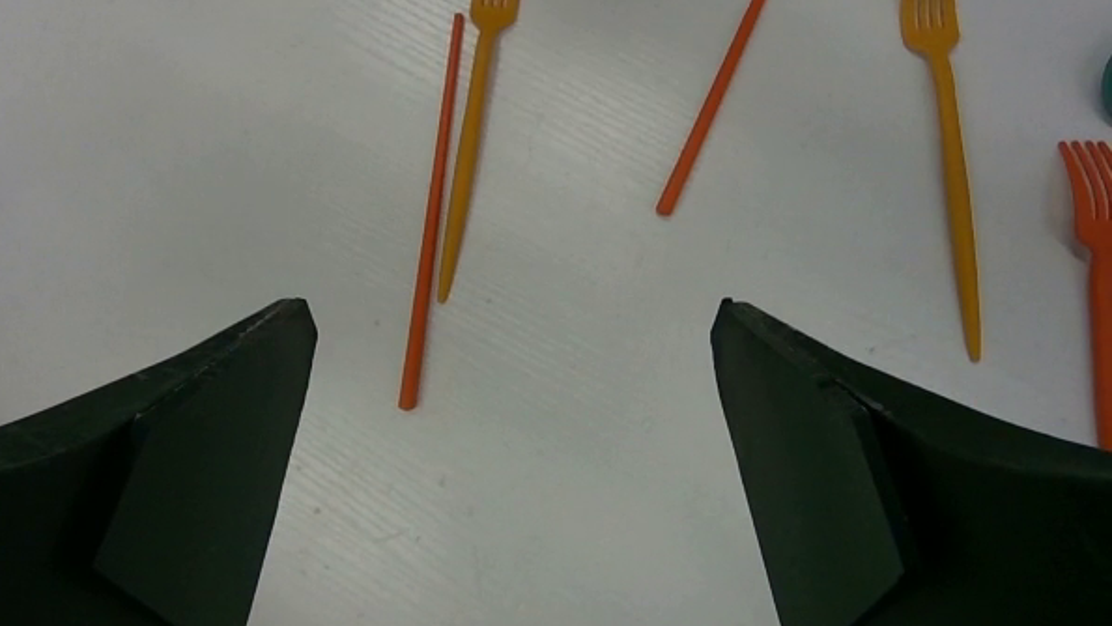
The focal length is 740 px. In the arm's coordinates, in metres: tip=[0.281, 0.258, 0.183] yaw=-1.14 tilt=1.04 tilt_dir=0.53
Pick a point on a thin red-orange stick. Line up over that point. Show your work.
Thin red-orange stick: pixel (670, 199)
Going straight down, the gripper lands at: (577, 331)
Offset right in the image ≈ 0.042 m
Offset up in the image ≈ 0.058 m
Image right, in the arm's axes = (cos(yaw), sin(yaw)) = (cos(-1.14), sin(-1.14)) = (0.418, -0.909)
Image up, in the arm's axes = (-sin(yaw), cos(yaw)) = (0.909, 0.418)
Move = offset right × image right + offset up × image up = 0.042 × (0.418, -0.909) + 0.058 × (0.909, 0.418) = (0.070, -0.014) m
Target = tip + move = (0.281, 0.258) + (0.070, -0.014) = (0.351, 0.244) m
Distance to move = √(0.070² + (-0.014)²) = 0.071 m
Lined up before the move (within 0.02 m)? 0.071 ≥ 0.02, so no
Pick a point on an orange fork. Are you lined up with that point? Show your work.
Orange fork: pixel (1088, 159)
Going straight down, the gripper lands at: (577, 331)
Offset right in the image ≈ 0.211 m
Offset up in the image ≈ 0.068 m
Image right, in the arm's axes = (cos(yaw), sin(yaw)) = (cos(-1.14), sin(-1.14)) = (0.418, -0.909)
Image up, in the arm's axes = (-sin(yaw), cos(yaw)) = (0.909, 0.418)
Move = offset right × image right + offset up × image up = 0.211 × (0.418, -0.909) + 0.068 × (0.909, 0.418) = (0.150, -0.163) m
Target = tip + move = (0.281, 0.258) + (0.150, -0.163) = (0.431, 0.095) m
Distance to move = √(0.150² + (-0.163)²) = 0.222 m
Lined up (within 0.02 m)? 0.222 ≥ 0.02, so no
